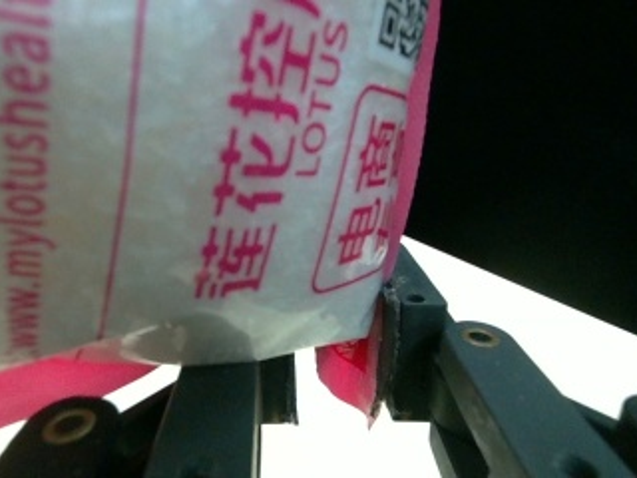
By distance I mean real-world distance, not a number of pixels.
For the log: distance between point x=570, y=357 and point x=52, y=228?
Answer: Approximately 0.292m.
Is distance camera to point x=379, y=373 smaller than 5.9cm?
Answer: No.
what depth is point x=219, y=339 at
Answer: Approximately 0.064m.
